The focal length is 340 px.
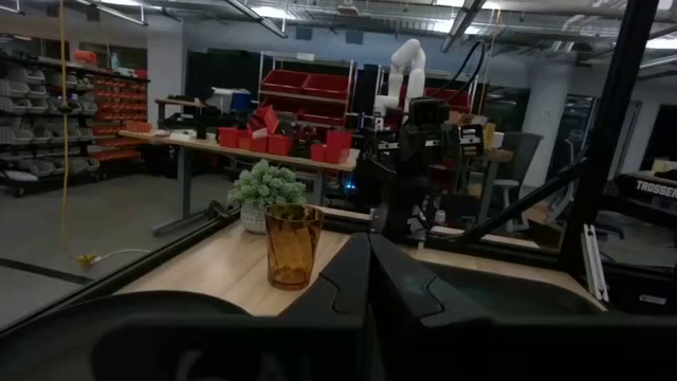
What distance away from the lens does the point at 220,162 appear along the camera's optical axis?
419.9cm

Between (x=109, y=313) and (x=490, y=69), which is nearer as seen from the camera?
(x=109, y=313)

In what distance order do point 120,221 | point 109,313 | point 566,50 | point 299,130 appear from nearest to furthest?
1. point 109,313
2. point 299,130
3. point 120,221
4. point 566,50

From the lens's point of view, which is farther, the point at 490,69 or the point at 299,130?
the point at 490,69

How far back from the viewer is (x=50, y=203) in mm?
3017

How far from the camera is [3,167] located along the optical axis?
3.184 metres

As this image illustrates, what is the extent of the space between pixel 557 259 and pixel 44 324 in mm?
854

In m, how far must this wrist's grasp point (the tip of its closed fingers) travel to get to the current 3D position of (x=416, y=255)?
0.607

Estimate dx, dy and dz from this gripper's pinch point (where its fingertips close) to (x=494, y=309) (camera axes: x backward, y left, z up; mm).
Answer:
(-387, -213, -150)

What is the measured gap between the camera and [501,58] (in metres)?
4.834

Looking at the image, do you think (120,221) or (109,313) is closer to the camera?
(109,313)

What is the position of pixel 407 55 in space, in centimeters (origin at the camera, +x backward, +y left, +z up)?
(-219.8, -42.8, 89.0)

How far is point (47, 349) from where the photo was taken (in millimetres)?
307

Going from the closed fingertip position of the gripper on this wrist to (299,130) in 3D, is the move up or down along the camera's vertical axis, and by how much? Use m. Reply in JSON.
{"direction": "up", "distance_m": 0.434}

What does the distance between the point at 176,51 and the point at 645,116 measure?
661.5 cm

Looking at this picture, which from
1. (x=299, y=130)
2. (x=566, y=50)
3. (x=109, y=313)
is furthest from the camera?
(x=566, y=50)

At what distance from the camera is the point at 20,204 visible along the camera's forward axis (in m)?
2.903

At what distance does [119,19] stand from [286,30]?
7.227 feet

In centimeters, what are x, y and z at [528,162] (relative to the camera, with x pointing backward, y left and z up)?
(-245.6, -135.0, 22.6)

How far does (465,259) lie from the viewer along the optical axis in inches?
27.91

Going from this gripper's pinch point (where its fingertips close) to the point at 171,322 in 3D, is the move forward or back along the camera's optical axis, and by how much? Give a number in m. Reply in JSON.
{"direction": "back", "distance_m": 0.074}

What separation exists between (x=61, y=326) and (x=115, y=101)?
15.658ft

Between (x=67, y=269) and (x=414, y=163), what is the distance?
230.5 centimetres

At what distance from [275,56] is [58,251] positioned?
3.557 metres

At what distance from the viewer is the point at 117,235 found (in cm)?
258.0

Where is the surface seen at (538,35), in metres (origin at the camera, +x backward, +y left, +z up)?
(-4.539, -2.647, 2.121)

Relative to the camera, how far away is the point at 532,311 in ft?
1.668
